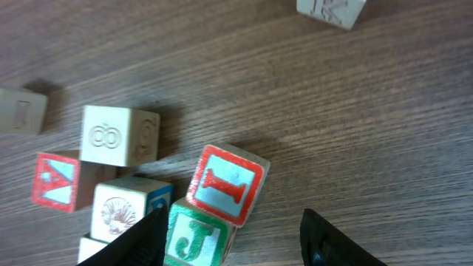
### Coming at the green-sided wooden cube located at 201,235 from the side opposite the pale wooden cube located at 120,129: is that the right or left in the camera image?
right

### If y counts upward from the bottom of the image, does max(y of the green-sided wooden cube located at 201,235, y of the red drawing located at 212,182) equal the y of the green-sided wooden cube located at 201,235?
no

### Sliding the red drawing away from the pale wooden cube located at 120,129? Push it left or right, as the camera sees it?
right

